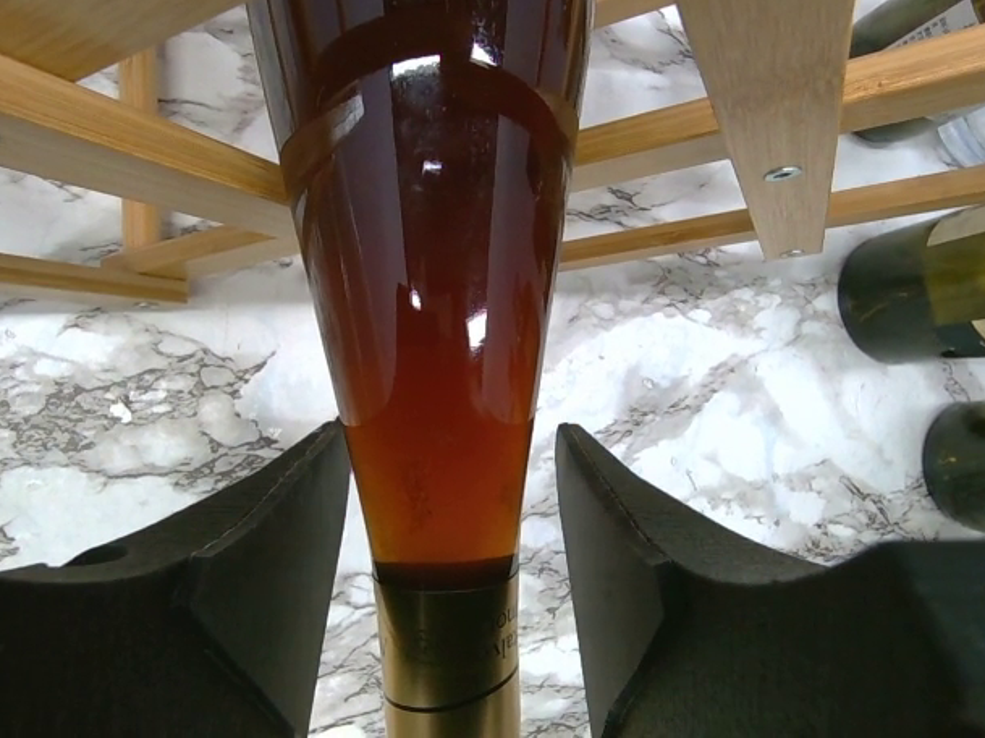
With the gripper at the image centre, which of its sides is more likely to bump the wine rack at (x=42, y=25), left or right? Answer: left
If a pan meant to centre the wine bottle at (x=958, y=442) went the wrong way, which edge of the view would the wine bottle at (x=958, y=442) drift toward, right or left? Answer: right
